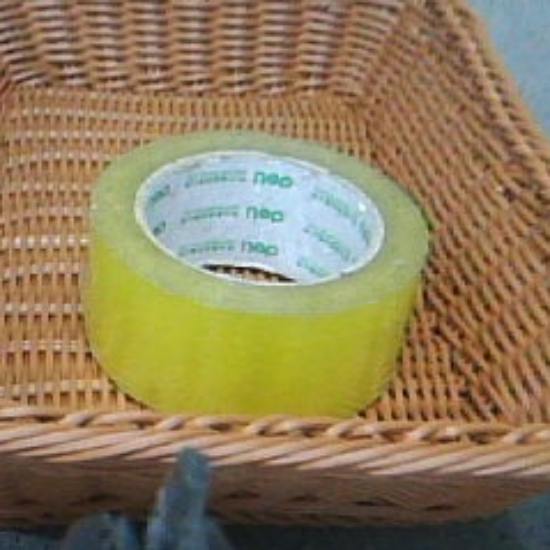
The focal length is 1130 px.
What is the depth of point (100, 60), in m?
0.547
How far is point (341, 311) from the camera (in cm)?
32.6
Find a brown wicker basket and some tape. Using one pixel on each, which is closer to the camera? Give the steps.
Brown wicker basket: at (54, 56), depth ≈ 54.2 cm
Tape: at (254, 258), depth ≈ 41.9 cm
Comparison: 41.9 < 54.2
Closer to the camera: tape
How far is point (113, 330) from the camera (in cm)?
35.7
